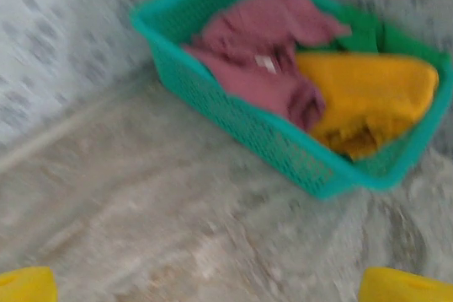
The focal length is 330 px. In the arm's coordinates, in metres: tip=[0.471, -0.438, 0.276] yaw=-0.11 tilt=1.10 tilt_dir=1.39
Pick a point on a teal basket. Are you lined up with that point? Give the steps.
Teal basket: at (176, 15)
Going straight down, the gripper lands: below the picture
Gap right in the picture ≈ -0.021 m
Gap up in the picture ≈ 0.393 m
Picture right, in the arm's axes = (cos(yaw), sin(yaw)) = (cos(-0.11), sin(-0.11)) = (0.994, -0.110)
Picture up, in the arm's axes = (-sin(yaw), cos(yaw)) = (0.110, 0.994)
Move = gap right * picture right + gap up * picture up = -0.021 * (0.994, -0.110) + 0.393 * (0.110, 0.994) = (0.022, 0.393) m
New position = tip + move = (0.471, -0.438) + (0.022, 0.393) = (0.493, -0.045) m
Length of the move = sqrt(0.022^2 + 0.393^2) = 0.394 m
Lined up (within 0.02 m)? 0.394 >= 0.02, so no
